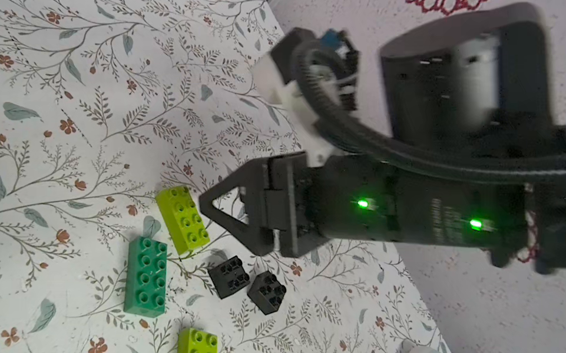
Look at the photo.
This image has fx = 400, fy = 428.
[request] How far into the scene is the point at (237, 135), counting from the camera? Reply in plain English.
[reply] Approximately 542 millimeters.
[request] the depth at the point at (171, 261)? Reply in plain English.
[reply] The camera is 377 millimeters from the point at (171, 261).
[request] The point at (279, 337) or the point at (417, 267), which one's closer? Reply in plain English.
[reply] That's the point at (279, 337).
[request] Distance from camera: which is greater, the point at (224, 148) or the point at (17, 330)? Reply in plain English.
[reply] The more distant is the point at (224, 148).
[request] What's the range from the camera to the point at (235, 340)? Reply in plain English.
[reply] Approximately 392 millimeters.
